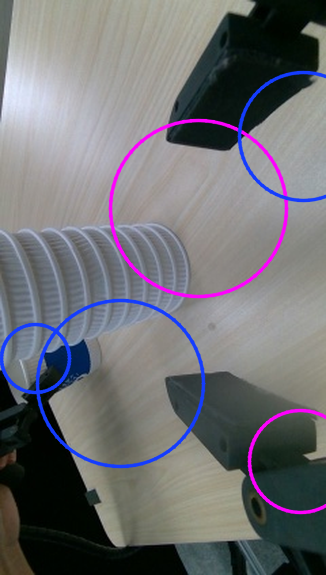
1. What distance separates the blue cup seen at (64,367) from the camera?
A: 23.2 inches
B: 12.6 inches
B
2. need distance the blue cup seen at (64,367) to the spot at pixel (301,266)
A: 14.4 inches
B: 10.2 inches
B
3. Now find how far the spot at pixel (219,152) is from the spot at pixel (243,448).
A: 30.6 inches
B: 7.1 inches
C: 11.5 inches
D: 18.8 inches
B
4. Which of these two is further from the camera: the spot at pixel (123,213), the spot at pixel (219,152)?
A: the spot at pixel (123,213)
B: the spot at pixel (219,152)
A
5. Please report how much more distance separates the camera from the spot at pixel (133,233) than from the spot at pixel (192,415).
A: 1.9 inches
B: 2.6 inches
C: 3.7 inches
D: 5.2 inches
D
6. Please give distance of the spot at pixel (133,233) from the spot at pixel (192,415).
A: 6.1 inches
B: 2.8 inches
A
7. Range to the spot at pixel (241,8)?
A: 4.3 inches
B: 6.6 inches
B
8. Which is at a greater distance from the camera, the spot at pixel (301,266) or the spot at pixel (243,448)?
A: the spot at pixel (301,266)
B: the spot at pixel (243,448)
A
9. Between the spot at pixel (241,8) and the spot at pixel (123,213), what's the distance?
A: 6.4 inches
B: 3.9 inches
A
